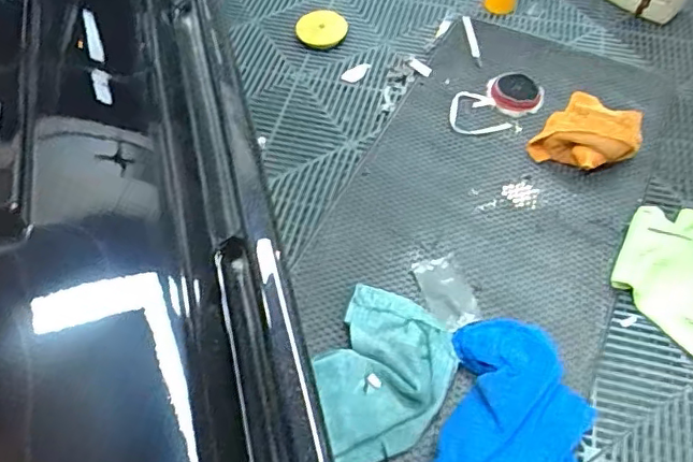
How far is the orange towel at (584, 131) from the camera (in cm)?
98.8
